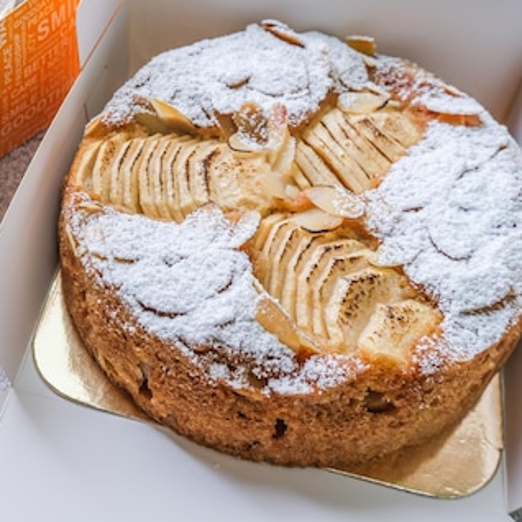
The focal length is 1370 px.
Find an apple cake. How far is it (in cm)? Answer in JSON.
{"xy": [297, 247], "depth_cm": 47.0}
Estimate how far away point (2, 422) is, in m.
0.481
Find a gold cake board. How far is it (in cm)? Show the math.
Pixel: (404, 471)
Endpoints: (33, 353), (496, 465)
Size in pixels = √((496 - 33)² + (465 - 353)²) = 476 px
True size ≈ 16.9 cm
Distance = focal length × true size / size in pixels = 1370 × 16.9 / 476 = 48.6 cm
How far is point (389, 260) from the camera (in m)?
0.468
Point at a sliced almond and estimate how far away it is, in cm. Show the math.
Pixel: (284, 327)
Endpoints: (258, 304), (317, 353)
Size in pixels = √((317 - 258)² + (353 - 304)²) = 77 px
True size ≈ 2.5 cm
Distance = focal length × true size / size in pixels = 1370 × 2.5 / 77 = 44.5 cm
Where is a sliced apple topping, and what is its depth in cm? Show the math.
Pixel: (335, 294)
Endpoints: (251, 247), (417, 340)
Size in pixels = √((417 - 251)² + (340 - 247)²) = 190 px
True size ≈ 6.4 cm
Distance = focal length × true size / size in pixels = 1370 × 6.4 / 190 = 46.1 cm
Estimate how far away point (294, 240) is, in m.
0.472
